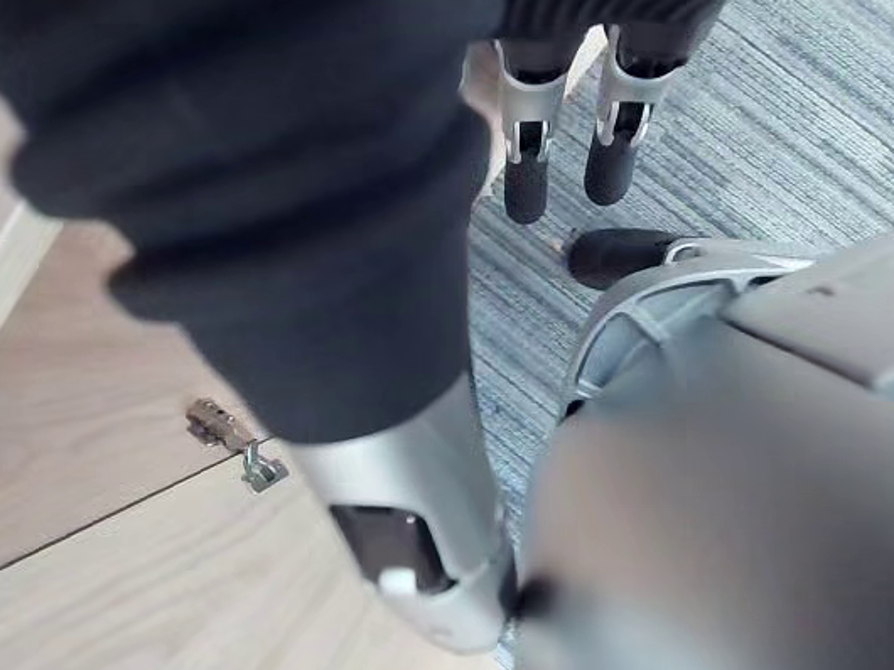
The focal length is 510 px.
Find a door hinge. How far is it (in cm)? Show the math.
Location: (236, 441)
Edge pixels: (192, 402), (277, 482)
Size in the image = sqrt((277 - 192)^2 + (482 - 402)^2) = 117 px
Real size: about 10.5 cm
Depth = focal length * real size / size in the image = 510 * 10.5 / 117 = 45.8 cm
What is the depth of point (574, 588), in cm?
8.3
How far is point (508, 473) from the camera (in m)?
0.609
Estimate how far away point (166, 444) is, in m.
0.404
